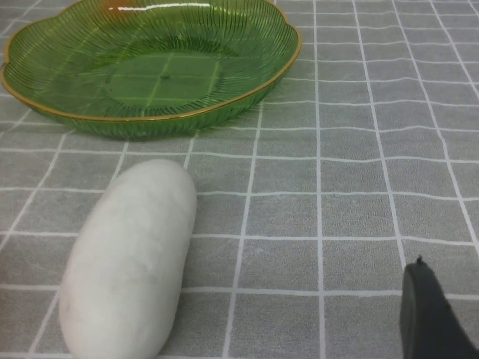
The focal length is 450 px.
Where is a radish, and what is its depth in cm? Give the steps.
Position in the image: (120, 285)
Edges: (72, 249), (182, 271)
Size in pixels = √((182 - 72)² + (271 - 249)²) = 112 px
Actual size ≈ 5.2 cm
Distance = focal length · actual size / size in pixels = 450 · 5.2 / 112 = 20.9 cm
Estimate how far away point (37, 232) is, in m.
0.279
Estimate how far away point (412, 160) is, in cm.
32.9
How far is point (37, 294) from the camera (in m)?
0.247
